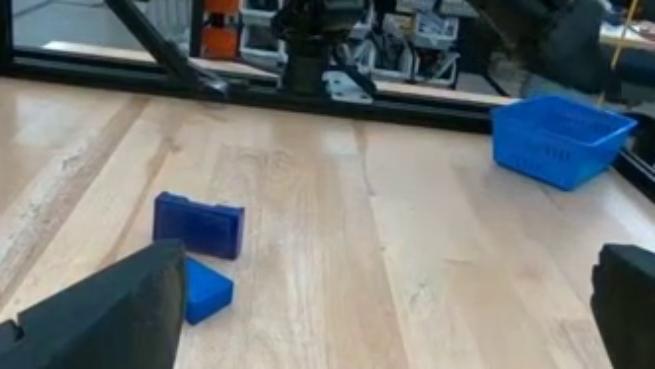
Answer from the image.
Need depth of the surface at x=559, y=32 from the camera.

Approximately 0.552 metres.

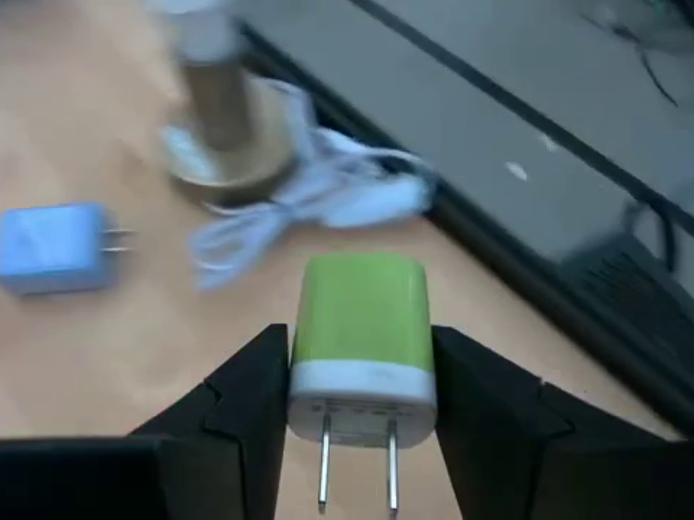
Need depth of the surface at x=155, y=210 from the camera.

Approximately 0.288 metres.

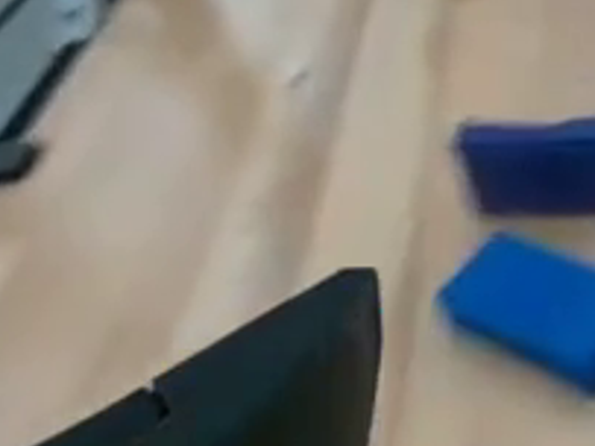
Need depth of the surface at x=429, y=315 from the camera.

Approximately 0.322 metres.

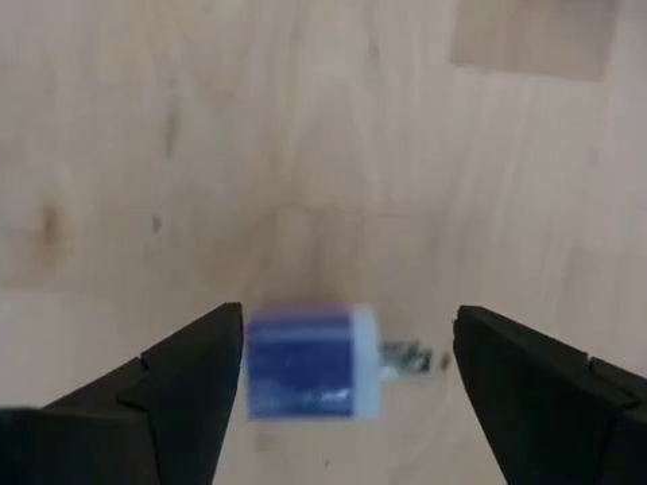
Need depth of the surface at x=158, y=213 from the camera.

Approximately 0.126 metres.

